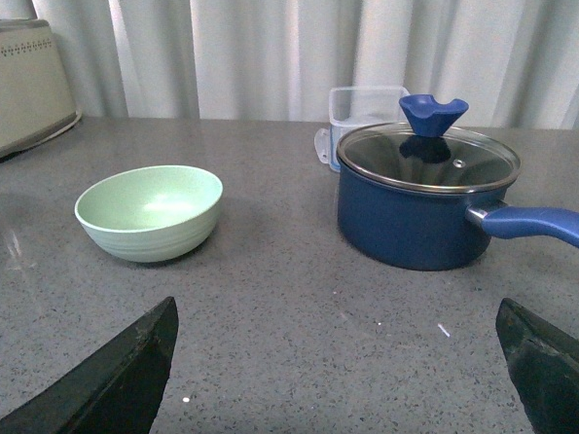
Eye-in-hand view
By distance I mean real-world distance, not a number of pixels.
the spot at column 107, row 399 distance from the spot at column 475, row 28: 77.5 centimetres
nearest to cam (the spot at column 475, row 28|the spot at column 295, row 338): The spot at column 295, row 338
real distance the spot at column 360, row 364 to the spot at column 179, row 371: 12.7 centimetres
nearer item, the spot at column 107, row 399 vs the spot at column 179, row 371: The spot at column 107, row 399
